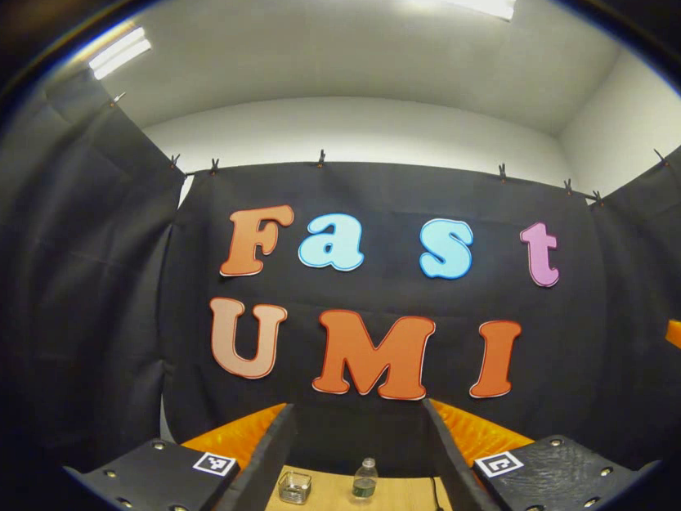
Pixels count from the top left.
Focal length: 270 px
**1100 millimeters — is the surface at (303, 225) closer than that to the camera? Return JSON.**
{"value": true}

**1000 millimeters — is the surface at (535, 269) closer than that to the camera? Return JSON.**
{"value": true}

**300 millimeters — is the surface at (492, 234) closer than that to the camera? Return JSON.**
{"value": false}

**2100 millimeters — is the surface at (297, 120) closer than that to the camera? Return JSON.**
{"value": true}

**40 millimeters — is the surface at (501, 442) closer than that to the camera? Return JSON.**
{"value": false}

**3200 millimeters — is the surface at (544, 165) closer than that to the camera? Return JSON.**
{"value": true}

